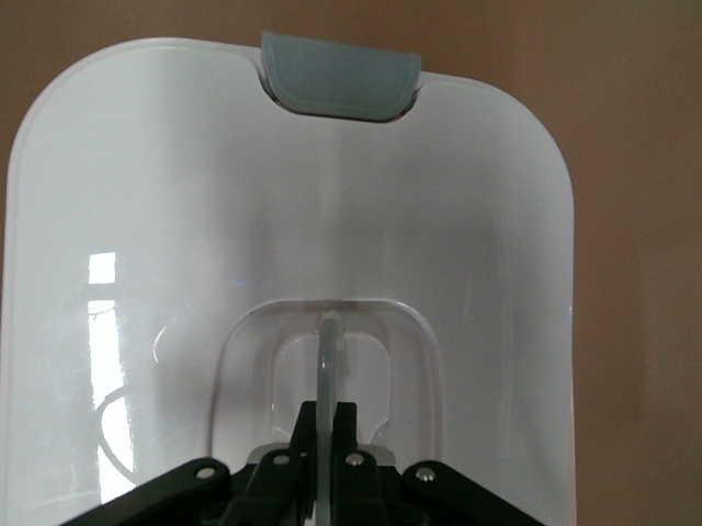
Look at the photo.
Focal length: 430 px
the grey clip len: 2.7 in
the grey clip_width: 1.3 in
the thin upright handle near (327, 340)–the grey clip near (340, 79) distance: 4.7 in
